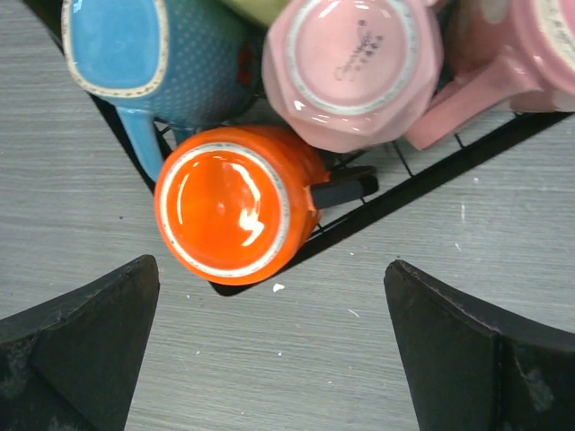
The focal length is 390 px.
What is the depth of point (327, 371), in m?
0.34
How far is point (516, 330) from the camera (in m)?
0.08
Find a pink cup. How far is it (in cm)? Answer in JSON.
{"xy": [545, 56], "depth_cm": 12.8}
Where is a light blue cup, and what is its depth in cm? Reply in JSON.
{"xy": [163, 56], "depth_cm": 16.5}
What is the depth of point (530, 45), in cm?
13.0
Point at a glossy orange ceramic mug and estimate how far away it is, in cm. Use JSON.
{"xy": [247, 186], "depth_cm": 19.1}
